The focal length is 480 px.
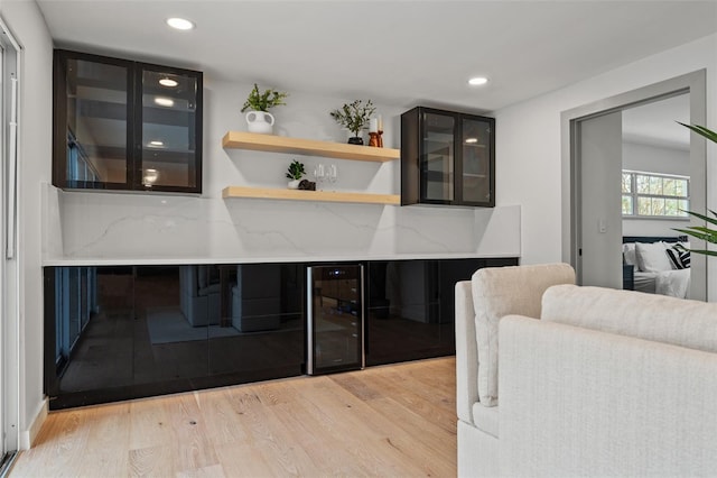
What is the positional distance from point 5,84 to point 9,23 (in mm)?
282

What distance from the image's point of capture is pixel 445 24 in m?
2.80

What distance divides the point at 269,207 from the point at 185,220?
669 mm

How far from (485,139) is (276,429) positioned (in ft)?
10.7

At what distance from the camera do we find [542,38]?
299 centimetres

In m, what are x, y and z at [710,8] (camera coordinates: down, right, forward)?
(-1.25, 1.92, 2.61)

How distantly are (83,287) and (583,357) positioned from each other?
272cm

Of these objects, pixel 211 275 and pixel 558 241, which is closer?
pixel 211 275

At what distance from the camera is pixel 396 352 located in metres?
3.86

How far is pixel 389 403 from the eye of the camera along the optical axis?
293 cm

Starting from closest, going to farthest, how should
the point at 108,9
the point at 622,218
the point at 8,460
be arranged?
1. the point at 8,460
2. the point at 108,9
3. the point at 622,218

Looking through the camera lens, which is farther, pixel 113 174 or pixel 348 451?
pixel 113 174

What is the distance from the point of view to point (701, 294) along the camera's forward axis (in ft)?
9.86

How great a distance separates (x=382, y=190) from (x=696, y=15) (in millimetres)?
2568

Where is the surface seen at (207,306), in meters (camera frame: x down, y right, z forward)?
(0.45, -0.99, 3.16)

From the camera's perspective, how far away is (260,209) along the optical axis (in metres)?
3.93

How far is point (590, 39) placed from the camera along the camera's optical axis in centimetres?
301

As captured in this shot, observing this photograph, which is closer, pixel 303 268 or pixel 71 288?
pixel 71 288

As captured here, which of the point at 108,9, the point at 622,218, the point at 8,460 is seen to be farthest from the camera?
the point at 622,218

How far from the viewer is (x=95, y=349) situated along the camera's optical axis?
9.43 ft

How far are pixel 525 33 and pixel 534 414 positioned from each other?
2434 mm

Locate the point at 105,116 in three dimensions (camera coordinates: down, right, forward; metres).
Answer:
(-0.80, -1.66, 3.14)

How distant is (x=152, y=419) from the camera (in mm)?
2672
